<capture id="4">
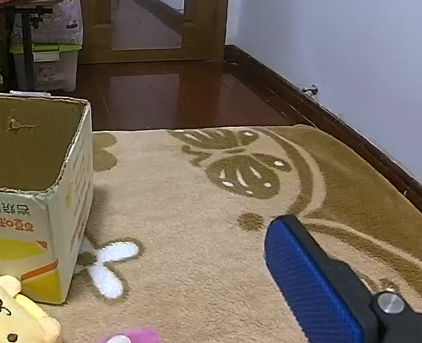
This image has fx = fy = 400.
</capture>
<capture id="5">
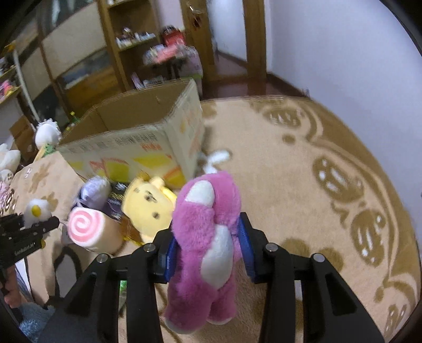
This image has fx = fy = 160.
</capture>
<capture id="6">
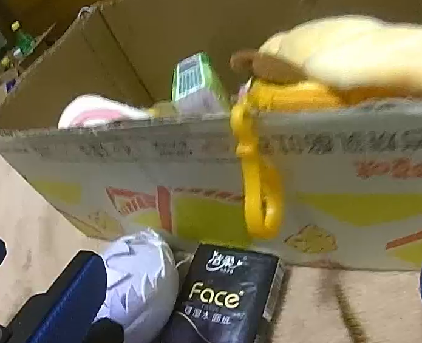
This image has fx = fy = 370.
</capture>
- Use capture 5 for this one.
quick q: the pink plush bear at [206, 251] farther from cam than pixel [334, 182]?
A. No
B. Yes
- A. No
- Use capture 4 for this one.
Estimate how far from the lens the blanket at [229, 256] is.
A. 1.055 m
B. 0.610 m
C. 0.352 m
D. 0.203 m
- C. 0.352 m
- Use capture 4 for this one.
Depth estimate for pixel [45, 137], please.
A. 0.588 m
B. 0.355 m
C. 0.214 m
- B. 0.355 m
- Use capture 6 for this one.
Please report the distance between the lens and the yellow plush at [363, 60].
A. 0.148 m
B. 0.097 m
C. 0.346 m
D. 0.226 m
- B. 0.097 m
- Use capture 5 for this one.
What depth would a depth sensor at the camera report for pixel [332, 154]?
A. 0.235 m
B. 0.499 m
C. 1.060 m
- A. 0.235 m
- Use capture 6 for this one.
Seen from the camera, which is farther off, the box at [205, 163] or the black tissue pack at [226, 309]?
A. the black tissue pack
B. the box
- A. the black tissue pack
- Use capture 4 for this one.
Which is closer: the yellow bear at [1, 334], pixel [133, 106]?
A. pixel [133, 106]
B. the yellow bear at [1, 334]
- B. the yellow bear at [1, 334]
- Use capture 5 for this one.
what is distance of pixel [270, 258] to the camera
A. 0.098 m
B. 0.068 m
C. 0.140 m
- B. 0.068 m
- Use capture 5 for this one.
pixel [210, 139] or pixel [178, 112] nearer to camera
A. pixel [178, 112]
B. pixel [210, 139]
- A. pixel [178, 112]
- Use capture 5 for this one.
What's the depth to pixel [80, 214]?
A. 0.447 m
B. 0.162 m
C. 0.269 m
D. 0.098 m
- B. 0.162 m
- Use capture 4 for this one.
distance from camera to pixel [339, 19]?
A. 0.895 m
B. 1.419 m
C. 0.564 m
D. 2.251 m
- B. 1.419 m
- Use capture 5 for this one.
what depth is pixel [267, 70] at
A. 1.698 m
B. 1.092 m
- A. 1.698 m
